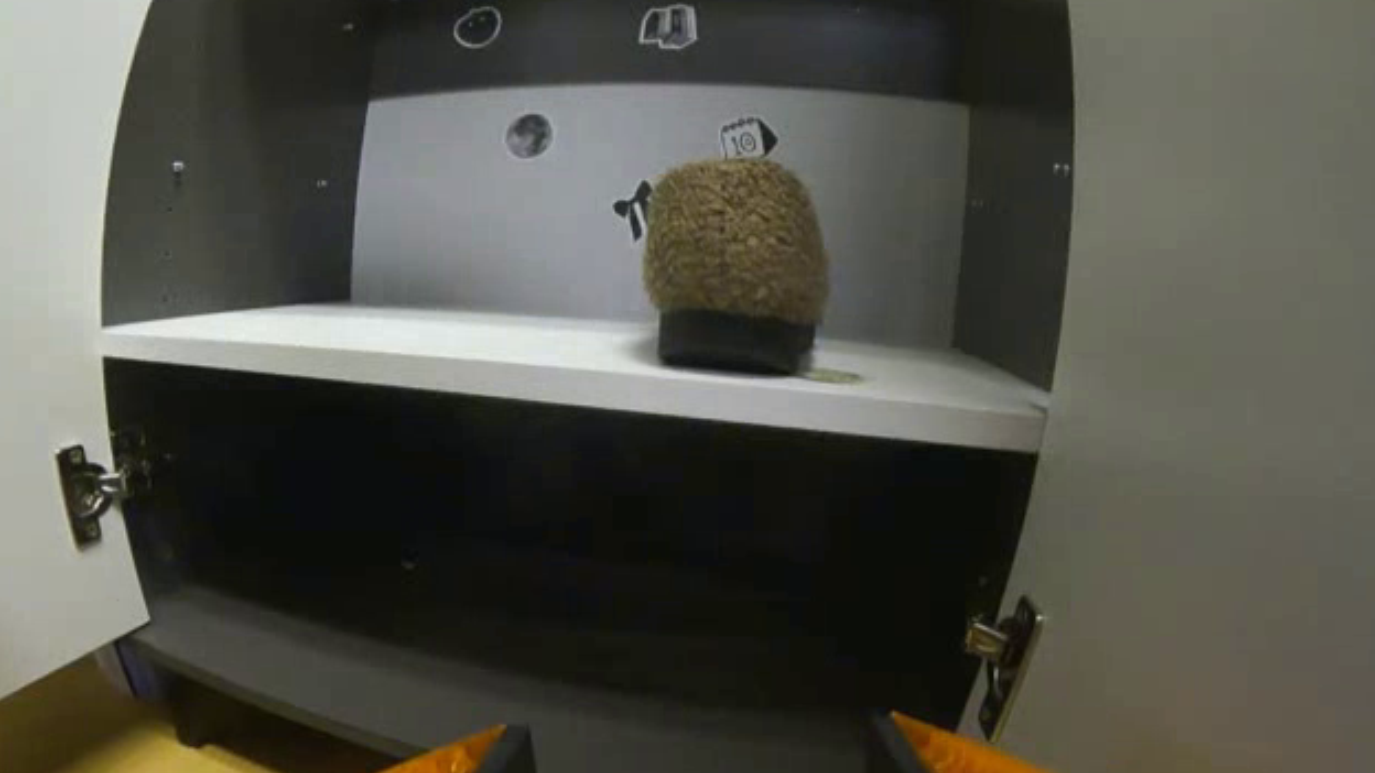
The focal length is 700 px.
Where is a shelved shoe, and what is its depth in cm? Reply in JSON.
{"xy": [734, 265], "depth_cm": 24.3}
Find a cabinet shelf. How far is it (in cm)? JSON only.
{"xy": [419, 353], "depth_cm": 27.1}
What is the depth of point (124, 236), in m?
0.298
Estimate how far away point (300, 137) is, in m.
0.439
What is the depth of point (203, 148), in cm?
34.5
